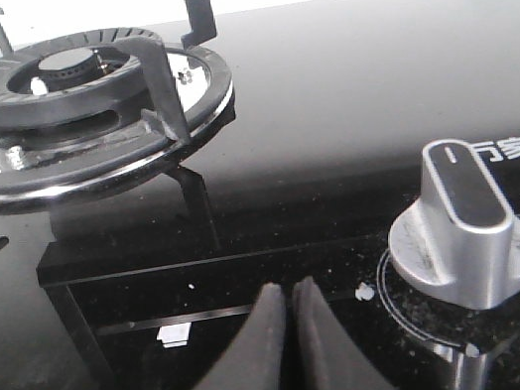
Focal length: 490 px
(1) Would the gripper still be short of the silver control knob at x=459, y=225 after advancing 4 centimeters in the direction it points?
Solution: No.
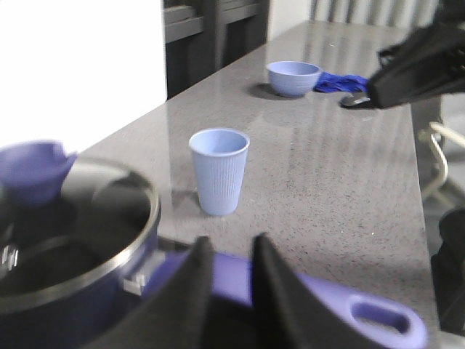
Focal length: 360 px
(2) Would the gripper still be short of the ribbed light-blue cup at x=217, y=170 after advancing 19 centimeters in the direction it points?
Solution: Yes.
